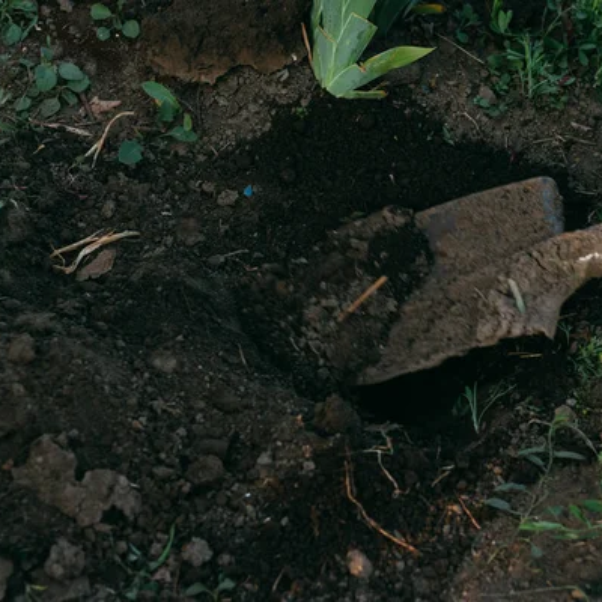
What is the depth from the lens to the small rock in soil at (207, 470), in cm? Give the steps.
Opposite edges: (186, 471), (224, 471)
Actual size across the view ≈ 8.7 cm
Size in the image = 224 - 186 = 38 px
Focal length ≈ 1040 px
Depth = focal length · actual size / size in the image = 1040 · 8.7 / 38 = 238.1 cm
